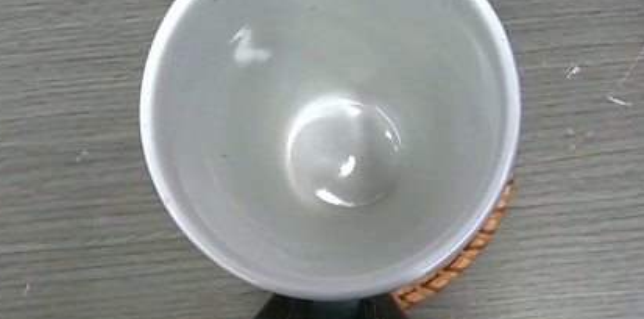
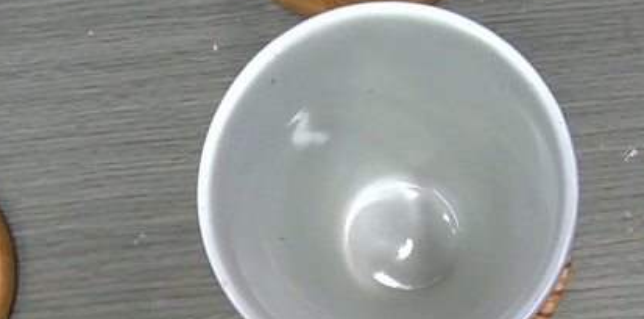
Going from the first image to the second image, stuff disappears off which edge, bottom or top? Bottom.
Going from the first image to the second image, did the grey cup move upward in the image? No.
